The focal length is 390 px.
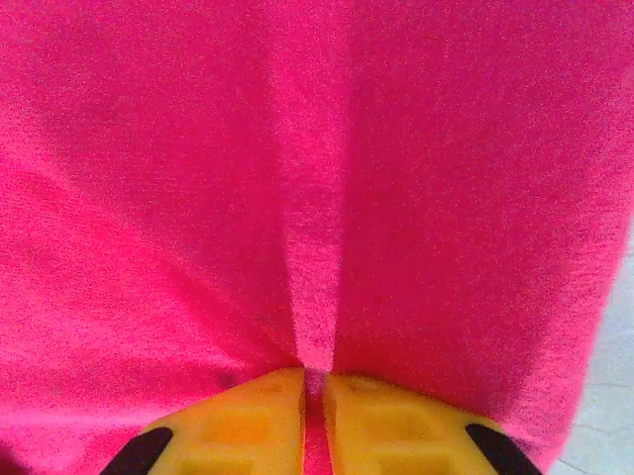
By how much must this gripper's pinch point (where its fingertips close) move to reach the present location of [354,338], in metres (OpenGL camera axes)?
(0.008, 0.012, 0.005)

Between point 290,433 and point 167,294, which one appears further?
point 167,294

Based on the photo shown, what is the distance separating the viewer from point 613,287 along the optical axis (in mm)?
74

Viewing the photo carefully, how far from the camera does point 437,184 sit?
77 millimetres

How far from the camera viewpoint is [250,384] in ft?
0.26

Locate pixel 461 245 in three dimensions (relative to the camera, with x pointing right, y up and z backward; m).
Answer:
(0.030, -0.001, -0.079)

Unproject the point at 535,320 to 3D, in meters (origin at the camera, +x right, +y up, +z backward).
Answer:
(0.045, -0.016, -0.077)

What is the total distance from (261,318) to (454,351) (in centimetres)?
4.3

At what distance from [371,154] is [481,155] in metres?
0.02

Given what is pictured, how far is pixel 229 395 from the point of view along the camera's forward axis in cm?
7.5

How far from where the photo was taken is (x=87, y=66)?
79 mm

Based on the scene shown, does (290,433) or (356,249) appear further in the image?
(356,249)

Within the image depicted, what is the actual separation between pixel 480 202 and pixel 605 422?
0.05 meters

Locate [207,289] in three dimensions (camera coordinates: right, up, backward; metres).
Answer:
(-0.024, -0.012, -0.091)

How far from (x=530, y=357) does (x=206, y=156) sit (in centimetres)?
7.9

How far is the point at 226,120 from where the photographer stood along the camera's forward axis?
3.16 inches

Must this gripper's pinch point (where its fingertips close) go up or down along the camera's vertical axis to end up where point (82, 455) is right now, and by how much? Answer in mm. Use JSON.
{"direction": "down", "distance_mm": 24}

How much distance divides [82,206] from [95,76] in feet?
0.09

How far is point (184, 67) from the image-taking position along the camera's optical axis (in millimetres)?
78

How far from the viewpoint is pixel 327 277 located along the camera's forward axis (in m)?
0.09

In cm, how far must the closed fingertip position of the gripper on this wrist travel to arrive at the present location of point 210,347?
2.8

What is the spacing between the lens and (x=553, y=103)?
69 millimetres

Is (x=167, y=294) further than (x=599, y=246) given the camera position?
Yes

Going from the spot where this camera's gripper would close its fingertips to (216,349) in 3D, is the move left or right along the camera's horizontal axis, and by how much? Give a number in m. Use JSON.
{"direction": "left", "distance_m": 0.025}

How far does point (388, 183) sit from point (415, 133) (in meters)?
0.01
